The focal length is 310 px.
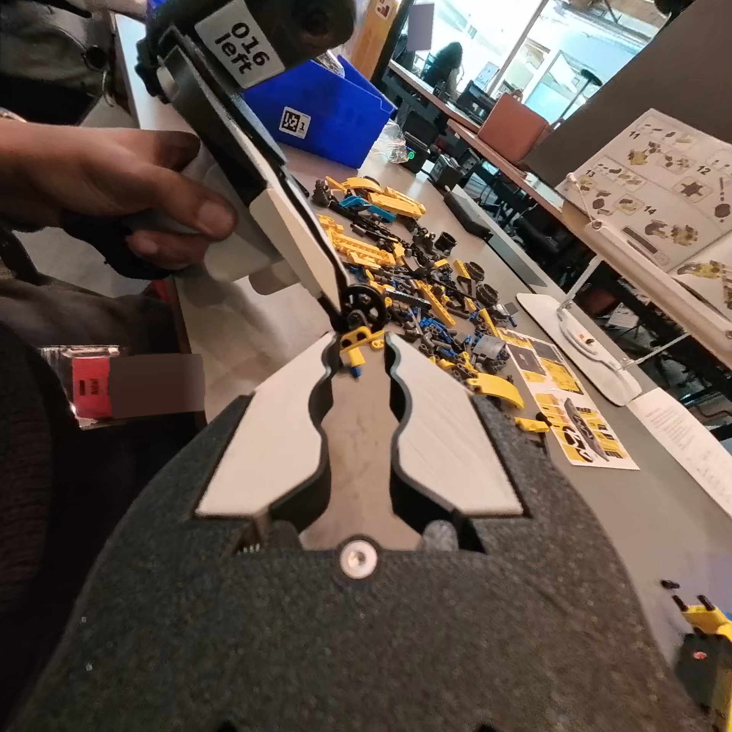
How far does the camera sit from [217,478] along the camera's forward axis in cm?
7.0

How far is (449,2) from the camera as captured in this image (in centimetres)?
446.4

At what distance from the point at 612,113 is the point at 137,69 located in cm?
55.0

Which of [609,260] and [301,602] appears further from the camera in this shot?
[609,260]

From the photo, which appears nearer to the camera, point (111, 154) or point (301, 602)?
point (301, 602)

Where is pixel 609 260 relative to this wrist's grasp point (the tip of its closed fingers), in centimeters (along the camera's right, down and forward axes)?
(32.1, -12.4, 25.3)

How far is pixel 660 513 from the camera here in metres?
0.31

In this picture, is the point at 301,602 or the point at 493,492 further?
the point at 493,492

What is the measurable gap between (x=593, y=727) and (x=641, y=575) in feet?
1.01

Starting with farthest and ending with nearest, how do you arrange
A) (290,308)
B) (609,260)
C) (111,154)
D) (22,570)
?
(609,260) > (290,308) > (111,154) > (22,570)

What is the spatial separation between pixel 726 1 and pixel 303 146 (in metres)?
0.55

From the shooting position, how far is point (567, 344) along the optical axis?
476 millimetres

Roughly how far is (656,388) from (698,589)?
0.40 m

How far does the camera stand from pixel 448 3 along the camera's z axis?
175.91 inches

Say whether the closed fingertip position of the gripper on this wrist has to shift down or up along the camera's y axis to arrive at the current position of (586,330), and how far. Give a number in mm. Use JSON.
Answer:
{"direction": "up", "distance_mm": 48}

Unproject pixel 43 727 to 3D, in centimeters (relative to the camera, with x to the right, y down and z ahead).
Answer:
(-4.1, 4.6, 3.9)

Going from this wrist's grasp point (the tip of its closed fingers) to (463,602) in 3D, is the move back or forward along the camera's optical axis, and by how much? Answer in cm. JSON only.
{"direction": "back", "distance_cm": 10.5}

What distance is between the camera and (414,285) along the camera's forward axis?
1.175ft

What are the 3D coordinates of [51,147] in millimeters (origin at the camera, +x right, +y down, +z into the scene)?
(-154, -107, 151)

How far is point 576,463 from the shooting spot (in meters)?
0.30

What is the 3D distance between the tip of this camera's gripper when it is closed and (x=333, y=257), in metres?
0.06

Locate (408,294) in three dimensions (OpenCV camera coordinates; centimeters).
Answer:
(4.6, -7.6, 32.7)

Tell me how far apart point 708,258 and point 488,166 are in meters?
2.12

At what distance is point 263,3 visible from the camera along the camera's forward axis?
0.15m

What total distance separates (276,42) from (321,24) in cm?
2.7

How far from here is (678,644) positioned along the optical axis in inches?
8.57

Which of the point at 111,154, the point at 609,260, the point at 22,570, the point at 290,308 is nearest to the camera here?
the point at 22,570
